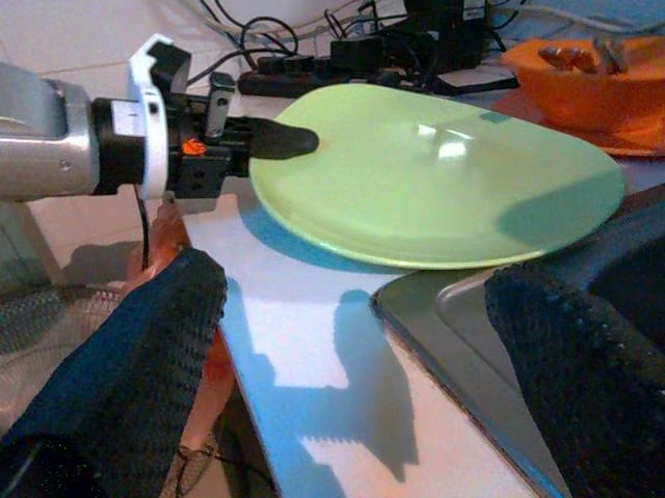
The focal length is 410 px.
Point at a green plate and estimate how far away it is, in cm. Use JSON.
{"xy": [417, 181], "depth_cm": 27.8}
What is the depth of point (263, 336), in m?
0.19
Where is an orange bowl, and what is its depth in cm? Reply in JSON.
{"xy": [559, 103], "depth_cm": 33.5}
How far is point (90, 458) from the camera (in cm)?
5.2
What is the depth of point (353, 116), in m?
0.33
